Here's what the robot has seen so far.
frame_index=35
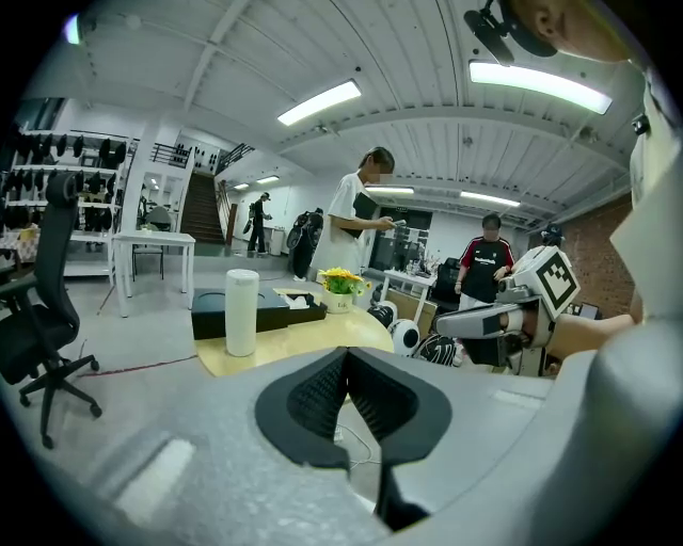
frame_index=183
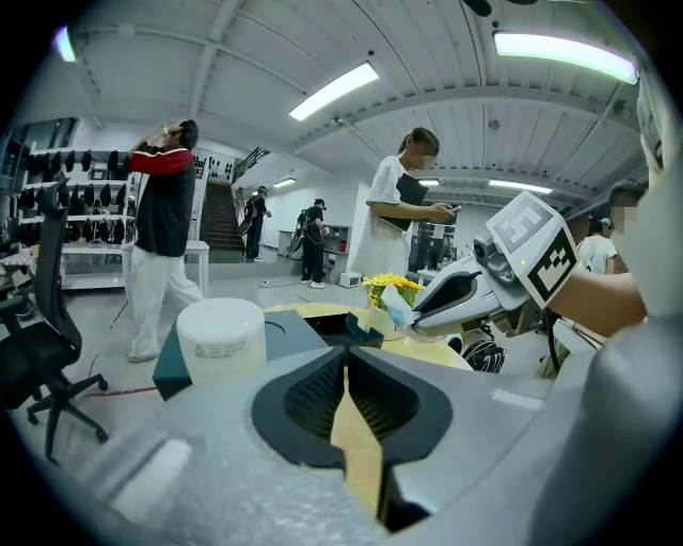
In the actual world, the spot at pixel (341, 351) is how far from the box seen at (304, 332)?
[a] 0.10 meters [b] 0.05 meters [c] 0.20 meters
c
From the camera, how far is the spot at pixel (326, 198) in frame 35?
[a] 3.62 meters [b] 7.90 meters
a
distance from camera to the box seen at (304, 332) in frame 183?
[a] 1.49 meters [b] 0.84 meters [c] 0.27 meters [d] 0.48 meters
c
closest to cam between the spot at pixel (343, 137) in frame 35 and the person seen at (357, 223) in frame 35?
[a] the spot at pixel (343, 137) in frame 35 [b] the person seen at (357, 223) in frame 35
b
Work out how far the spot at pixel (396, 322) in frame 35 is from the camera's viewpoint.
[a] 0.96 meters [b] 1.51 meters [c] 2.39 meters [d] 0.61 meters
b
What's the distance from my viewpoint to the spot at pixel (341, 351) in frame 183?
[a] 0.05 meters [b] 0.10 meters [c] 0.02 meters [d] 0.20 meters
b
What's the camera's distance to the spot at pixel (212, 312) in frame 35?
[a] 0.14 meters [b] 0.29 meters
b
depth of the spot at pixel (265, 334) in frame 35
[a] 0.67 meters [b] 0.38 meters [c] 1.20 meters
b
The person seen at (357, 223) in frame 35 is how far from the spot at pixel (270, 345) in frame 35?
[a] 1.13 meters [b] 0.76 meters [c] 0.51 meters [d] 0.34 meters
b
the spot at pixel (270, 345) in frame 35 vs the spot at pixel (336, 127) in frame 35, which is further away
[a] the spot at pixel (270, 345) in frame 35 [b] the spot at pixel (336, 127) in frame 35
b
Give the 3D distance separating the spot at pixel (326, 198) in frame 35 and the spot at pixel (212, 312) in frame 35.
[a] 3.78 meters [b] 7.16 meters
a
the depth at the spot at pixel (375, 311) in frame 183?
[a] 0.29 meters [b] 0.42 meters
b
